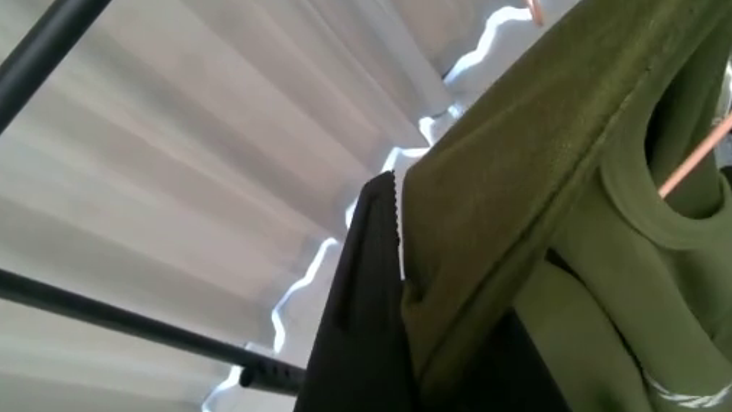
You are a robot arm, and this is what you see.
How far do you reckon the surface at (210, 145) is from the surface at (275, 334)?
~69.0 centimetres

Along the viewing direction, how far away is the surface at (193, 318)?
~135.5 centimetres

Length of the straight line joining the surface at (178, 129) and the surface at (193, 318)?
~57.4 centimetres

